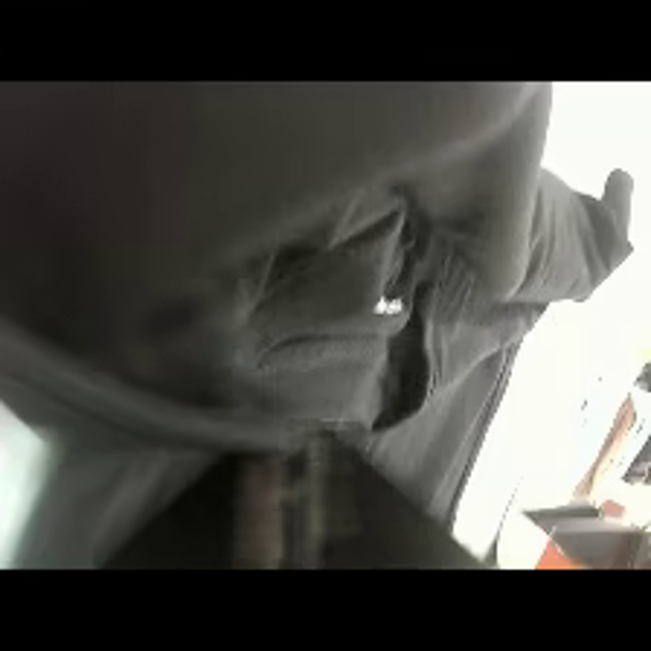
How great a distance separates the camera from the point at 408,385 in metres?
0.321

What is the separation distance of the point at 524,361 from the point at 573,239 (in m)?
0.238

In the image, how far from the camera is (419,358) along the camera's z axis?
0.310 m

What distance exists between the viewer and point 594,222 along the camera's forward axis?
37.6 cm

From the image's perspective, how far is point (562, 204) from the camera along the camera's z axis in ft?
1.088

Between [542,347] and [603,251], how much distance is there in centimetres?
23.8

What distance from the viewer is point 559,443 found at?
895 mm

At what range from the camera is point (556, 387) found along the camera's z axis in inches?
28.95

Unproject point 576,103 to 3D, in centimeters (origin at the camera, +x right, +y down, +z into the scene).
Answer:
(15.9, -13.6, 40.5)

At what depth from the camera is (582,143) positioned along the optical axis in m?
0.448

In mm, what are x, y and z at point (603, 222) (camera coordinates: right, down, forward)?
(164, -63, 381)

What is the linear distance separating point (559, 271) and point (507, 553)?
624 mm

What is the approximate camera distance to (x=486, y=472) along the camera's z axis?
24.49 inches

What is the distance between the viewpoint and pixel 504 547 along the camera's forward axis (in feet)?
2.790

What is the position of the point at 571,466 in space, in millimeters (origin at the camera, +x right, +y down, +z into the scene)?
(406, 197, 1058)

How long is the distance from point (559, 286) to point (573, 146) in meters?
0.129
